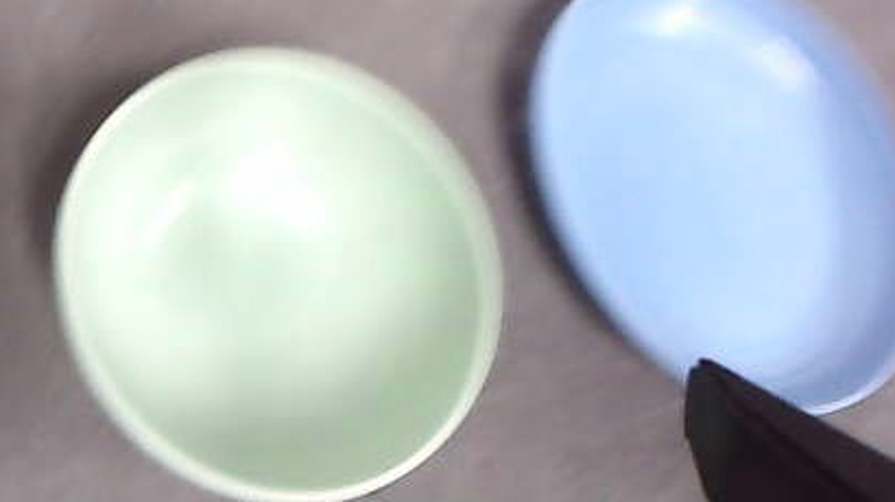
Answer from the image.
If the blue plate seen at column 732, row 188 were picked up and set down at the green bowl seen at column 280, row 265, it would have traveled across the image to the left.
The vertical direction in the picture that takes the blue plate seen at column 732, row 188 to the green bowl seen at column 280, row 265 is down.
